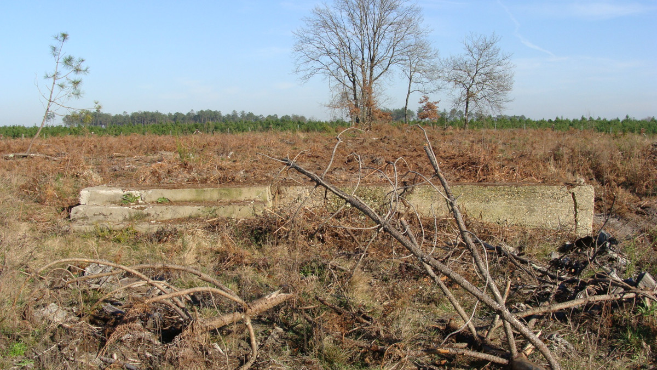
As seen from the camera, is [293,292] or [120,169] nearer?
[293,292]

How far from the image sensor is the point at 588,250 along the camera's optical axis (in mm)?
4051

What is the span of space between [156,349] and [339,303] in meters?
1.56

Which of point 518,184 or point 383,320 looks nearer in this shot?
point 383,320

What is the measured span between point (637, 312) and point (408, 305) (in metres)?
1.88

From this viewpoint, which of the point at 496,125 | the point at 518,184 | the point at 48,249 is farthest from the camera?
the point at 496,125

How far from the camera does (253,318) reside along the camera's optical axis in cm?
345

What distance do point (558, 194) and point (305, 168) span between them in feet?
14.2

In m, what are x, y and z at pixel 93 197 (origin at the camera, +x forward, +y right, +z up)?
(6.34, -3.69, -0.20)

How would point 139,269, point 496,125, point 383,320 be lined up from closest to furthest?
point 383,320 < point 139,269 < point 496,125

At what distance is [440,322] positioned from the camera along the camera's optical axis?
3492 mm

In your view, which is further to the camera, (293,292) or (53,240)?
(53,240)

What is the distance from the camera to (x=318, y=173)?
760 cm

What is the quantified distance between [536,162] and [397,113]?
149 ft

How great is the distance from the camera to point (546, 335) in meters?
3.23

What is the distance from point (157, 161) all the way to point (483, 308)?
751 centimetres

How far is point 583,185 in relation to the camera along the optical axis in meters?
6.16

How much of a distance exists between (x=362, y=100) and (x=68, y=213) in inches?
905

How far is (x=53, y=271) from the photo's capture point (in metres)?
3.58

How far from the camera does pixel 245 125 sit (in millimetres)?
33938

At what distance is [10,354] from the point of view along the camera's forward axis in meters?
2.82

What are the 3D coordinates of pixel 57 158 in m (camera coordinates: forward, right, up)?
(9.43, -6.31, 0.63)

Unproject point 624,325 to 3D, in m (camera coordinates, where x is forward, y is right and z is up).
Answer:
(3.34, 2.44, -1.16)
